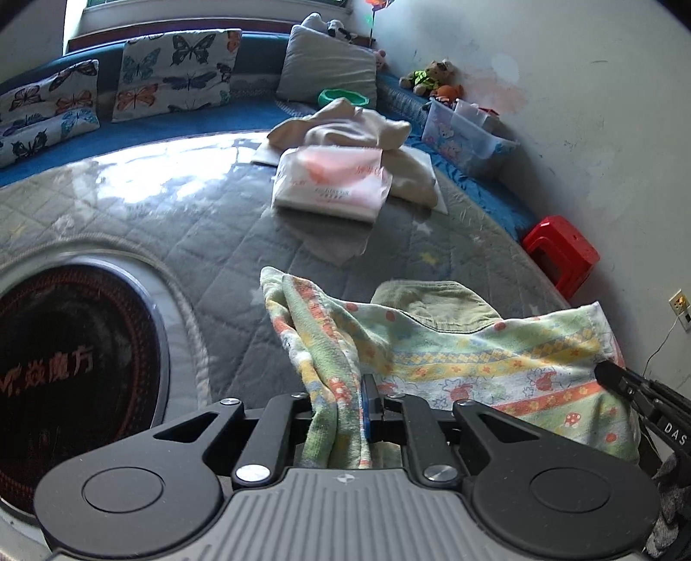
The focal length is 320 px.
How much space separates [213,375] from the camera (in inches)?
8.34

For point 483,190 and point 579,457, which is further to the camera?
point 483,190

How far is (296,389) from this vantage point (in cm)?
22.4

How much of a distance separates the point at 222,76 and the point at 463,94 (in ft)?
4.355

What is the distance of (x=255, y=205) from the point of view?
34.2 centimetres

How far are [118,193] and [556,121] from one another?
1698mm

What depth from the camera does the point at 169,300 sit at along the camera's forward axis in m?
0.240

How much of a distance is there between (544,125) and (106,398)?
70.40 inches

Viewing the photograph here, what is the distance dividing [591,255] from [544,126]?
68.4 cm

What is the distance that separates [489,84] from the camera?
4.351 ft

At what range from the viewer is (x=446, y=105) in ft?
4.619

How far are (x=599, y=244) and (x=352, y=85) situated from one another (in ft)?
5.154

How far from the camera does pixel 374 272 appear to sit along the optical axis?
0.324 m

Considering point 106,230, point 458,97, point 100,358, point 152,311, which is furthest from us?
point 458,97

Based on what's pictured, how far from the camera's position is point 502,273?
396 mm

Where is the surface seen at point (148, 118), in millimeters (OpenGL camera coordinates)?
(-926, 859, -1097)

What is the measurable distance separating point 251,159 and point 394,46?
2119mm

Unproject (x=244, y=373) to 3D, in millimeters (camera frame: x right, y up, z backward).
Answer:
(-75, -51, -221)

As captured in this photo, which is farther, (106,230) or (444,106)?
(444,106)

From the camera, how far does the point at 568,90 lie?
99.5 centimetres

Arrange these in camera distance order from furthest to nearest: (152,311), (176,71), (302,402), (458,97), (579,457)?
(458,97) > (176,71) > (152,311) > (302,402) > (579,457)

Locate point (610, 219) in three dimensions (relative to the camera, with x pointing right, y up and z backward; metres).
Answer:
(1.191, 0.379, -1.062)

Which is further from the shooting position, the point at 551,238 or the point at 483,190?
the point at 483,190
